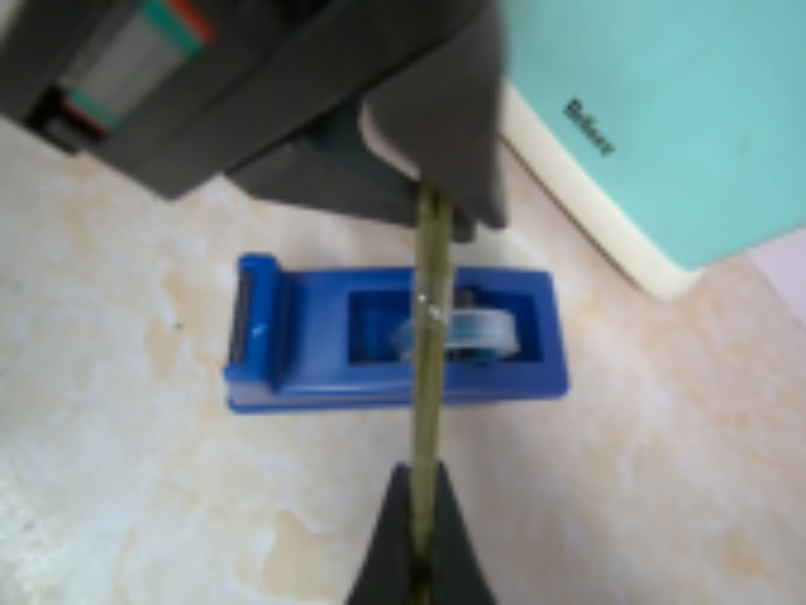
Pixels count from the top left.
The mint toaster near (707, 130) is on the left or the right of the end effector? Right.
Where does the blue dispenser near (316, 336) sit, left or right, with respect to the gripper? Left.
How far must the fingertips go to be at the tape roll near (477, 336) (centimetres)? 5.6 cm.
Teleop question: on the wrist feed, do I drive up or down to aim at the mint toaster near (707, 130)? Up.
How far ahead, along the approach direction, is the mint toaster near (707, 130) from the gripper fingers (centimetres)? 15.2 cm.
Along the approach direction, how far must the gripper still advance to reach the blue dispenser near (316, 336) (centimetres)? 5.8 cm.
